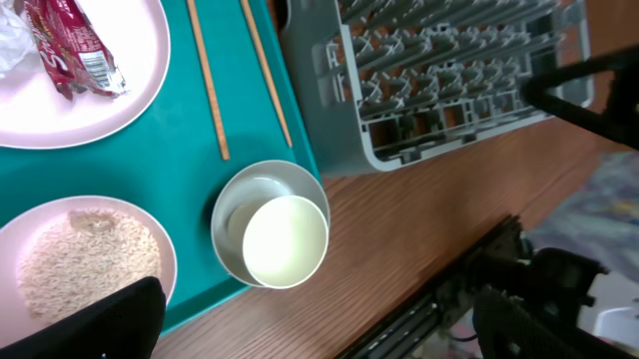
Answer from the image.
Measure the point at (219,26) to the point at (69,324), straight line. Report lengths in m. 0.323 metres
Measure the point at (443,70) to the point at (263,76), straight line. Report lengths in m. 0.264 metres
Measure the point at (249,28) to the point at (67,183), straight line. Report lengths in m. 0.222 metres
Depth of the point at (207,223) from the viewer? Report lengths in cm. 31.8 centimetres
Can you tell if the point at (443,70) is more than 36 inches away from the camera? no
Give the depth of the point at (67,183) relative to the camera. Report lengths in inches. 10.3 inches
